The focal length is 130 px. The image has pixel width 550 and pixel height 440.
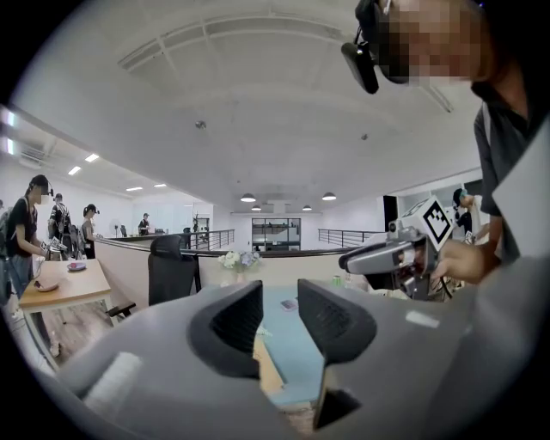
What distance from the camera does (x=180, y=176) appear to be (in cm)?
262.8

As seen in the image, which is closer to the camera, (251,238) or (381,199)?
(381,199)

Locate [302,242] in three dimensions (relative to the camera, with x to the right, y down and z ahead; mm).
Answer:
(1459, 1434, 7086)

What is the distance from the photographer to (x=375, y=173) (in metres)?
3.30

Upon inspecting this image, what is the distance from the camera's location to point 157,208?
175.80 inches

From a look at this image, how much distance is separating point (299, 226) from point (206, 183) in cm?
528.8

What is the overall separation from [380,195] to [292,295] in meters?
4.41

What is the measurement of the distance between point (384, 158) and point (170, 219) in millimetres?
7940

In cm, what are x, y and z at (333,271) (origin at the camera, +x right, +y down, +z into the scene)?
(48.1, 46.4, 101.1)

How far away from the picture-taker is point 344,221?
5.55 meters

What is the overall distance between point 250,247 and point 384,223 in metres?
6.53

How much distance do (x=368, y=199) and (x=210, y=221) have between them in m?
6.44

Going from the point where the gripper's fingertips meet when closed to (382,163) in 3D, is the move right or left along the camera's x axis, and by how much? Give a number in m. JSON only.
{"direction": "right", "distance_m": 3.073}

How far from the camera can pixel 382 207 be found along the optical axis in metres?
3.69

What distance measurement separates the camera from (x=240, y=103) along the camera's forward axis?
1874mm

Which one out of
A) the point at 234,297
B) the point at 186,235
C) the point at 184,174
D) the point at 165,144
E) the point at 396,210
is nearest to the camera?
the point at 234,297

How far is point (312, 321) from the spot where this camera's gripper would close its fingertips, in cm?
4.4

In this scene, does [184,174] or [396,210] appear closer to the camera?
[184,174]

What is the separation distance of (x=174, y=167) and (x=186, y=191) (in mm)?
808

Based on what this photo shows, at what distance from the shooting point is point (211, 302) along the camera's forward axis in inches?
2.66

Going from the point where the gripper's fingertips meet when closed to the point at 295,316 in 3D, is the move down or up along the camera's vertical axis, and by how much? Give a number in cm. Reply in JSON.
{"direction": "down", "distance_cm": 47.8}

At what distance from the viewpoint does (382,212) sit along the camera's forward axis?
12.063ft

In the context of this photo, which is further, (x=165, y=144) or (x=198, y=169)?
(x=198, y=169)

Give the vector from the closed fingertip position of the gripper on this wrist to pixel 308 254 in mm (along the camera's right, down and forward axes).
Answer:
(248, 255, 911)

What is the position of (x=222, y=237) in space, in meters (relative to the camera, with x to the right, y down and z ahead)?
(-2.690, 1.002, 6.025)

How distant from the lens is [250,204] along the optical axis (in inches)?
273.57

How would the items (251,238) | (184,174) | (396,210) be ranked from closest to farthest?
(184,174)
(396,210)
(251,238)
